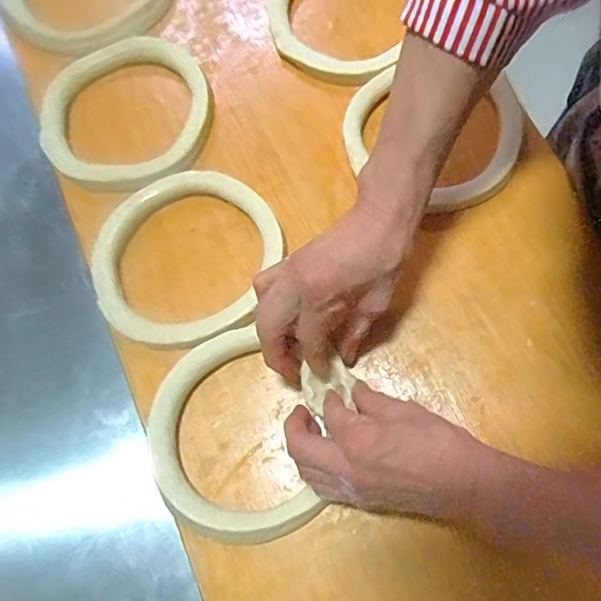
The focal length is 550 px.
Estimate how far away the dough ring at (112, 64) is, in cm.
49.0
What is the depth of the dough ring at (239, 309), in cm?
45.2
